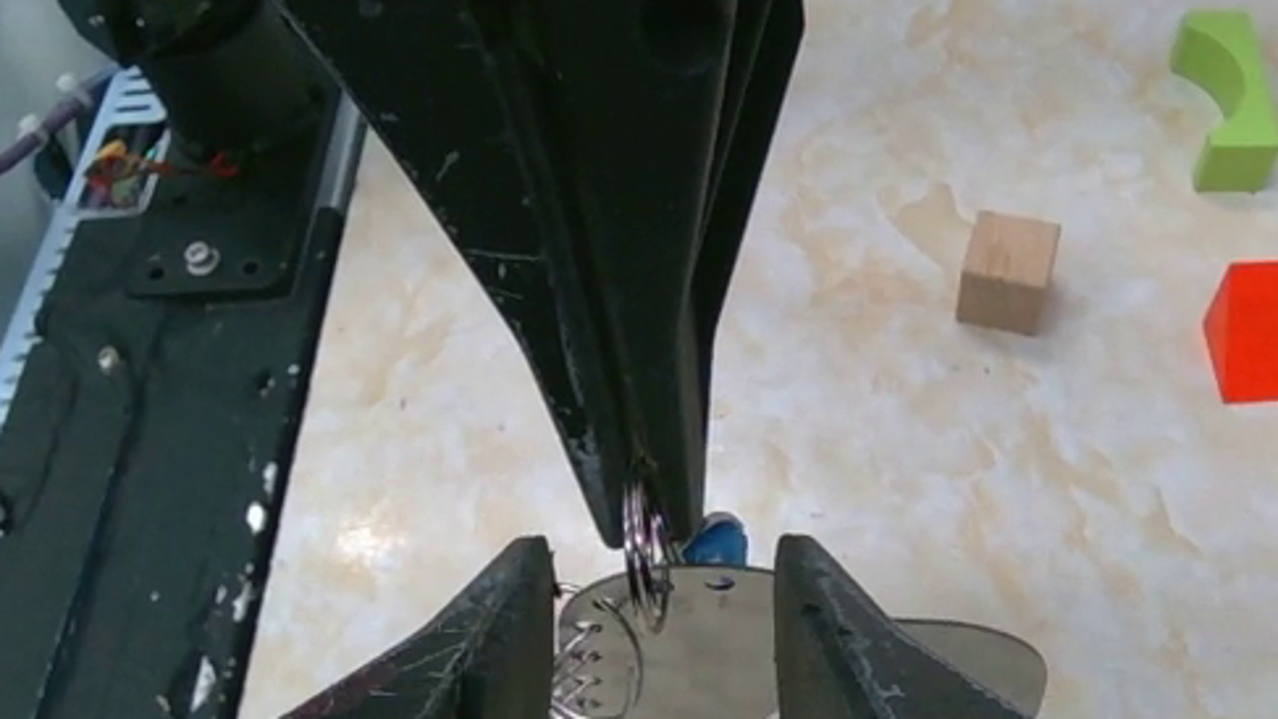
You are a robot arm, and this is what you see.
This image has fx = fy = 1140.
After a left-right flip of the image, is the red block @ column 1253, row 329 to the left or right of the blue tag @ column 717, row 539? left
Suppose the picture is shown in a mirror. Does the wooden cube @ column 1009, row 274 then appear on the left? yes
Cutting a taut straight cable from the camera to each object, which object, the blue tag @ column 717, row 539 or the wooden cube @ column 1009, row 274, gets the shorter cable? the blue tag
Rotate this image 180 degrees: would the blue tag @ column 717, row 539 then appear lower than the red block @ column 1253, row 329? no
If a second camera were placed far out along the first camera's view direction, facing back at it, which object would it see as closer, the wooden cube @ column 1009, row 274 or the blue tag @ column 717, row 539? the wooden cube
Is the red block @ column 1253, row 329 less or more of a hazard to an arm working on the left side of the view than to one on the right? less
